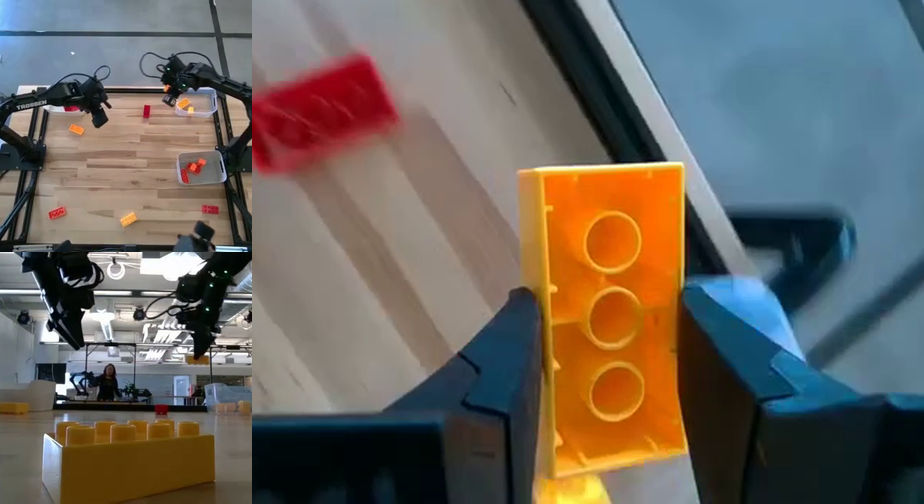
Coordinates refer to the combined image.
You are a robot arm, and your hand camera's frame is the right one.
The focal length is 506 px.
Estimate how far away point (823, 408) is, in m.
0.048
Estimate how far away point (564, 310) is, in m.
0.098
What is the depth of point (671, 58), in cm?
125.4
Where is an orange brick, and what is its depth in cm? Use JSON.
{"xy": [609, 310], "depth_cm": 10.0}
